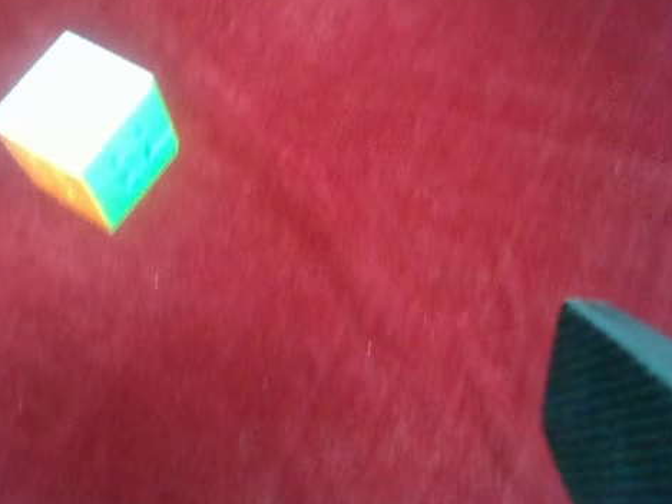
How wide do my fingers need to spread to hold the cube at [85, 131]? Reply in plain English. From the image, the width of the cube at [85, 131] is estimated at 3.1 in.
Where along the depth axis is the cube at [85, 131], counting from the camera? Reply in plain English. The estimated depth of the cube at [85, 131] from the camera is 15.2 in.
